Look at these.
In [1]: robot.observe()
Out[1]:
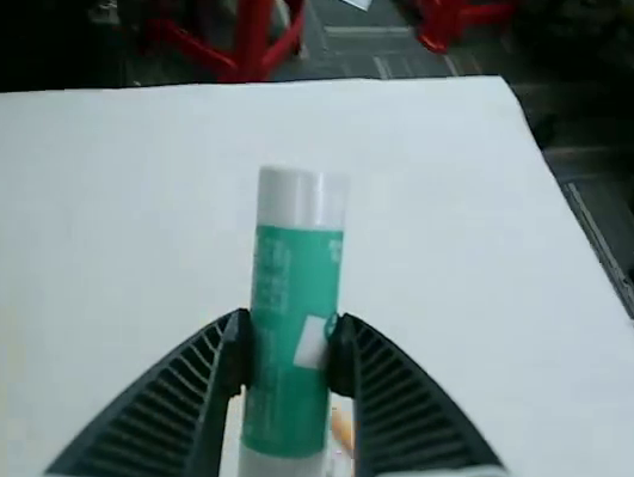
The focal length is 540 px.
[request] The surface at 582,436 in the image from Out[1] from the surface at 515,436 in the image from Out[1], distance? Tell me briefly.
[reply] It comes to 6.0 centimetres.
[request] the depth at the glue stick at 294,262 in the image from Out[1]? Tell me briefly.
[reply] That's 13.0 centimetres.
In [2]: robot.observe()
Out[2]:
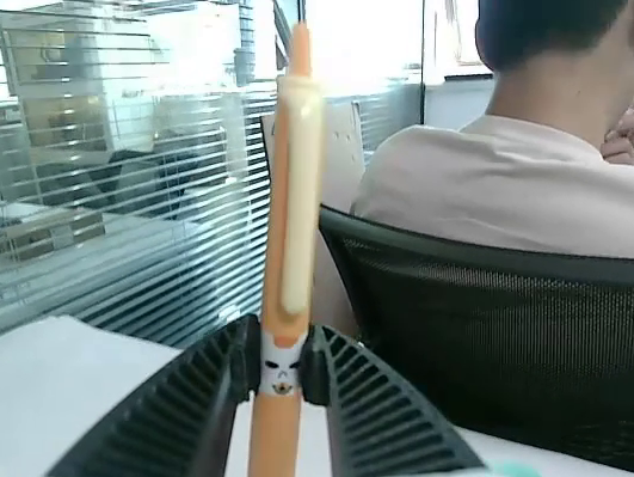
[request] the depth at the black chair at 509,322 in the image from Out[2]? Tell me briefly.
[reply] Its depth is about 50.1 centimetres.
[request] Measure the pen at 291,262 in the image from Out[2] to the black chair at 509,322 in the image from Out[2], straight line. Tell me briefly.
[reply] The distance is about 42.3 centimetres.
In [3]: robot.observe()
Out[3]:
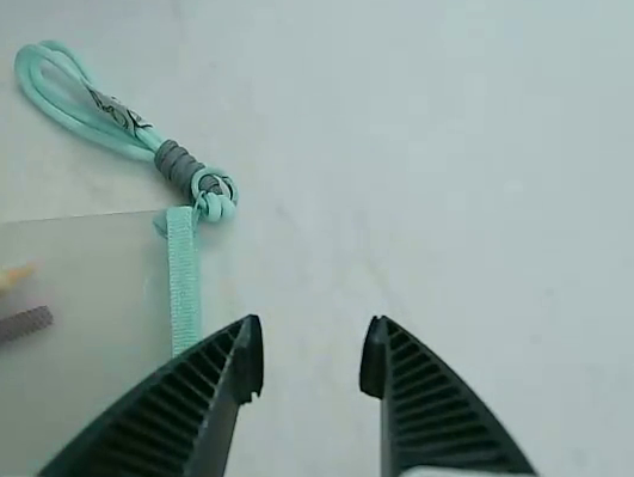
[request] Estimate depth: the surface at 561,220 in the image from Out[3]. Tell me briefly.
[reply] About 29.0 centimetres.
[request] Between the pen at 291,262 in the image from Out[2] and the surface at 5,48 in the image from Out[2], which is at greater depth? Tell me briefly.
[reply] The surface at 5,48 in the image from Out[2] is farther.
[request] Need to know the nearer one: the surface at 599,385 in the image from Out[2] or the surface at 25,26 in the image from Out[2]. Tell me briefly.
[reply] The surface at 599,385 in the image from Out[2] is the nearer one.
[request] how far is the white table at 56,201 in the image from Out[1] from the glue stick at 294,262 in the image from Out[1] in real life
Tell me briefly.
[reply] approx 30.1 centimetres
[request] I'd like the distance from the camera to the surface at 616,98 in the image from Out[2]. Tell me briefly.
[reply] Around 54.2 centimetres.
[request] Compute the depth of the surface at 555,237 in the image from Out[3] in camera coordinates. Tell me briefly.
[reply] 28.7 centimetres from the camera.
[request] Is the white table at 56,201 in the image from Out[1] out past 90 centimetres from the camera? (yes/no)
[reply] No.
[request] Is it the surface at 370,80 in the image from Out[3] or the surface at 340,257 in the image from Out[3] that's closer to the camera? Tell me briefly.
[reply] The surface at 340,257 in the image from Out[3] is closer.
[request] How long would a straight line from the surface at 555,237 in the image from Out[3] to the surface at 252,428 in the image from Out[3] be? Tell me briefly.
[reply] The distance is about 18.3 centimetres.
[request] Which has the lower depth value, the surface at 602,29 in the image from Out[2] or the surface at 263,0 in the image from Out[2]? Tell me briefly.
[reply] Looks like the surface at 602,29 in the image from Out[2].
